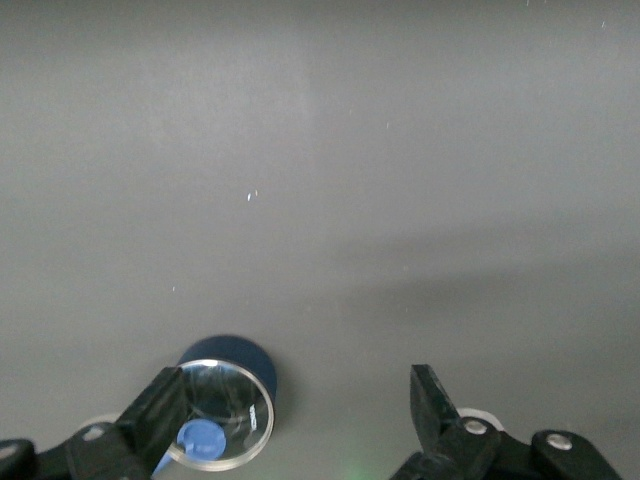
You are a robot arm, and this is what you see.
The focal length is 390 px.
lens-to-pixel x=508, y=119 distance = 52.3 cm
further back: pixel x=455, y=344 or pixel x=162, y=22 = Pixel x=455, y=344
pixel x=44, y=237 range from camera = 55.3 cm
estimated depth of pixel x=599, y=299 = 58.7 cm
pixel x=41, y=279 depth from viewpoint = 56.8 cm
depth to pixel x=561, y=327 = 59.7 cm
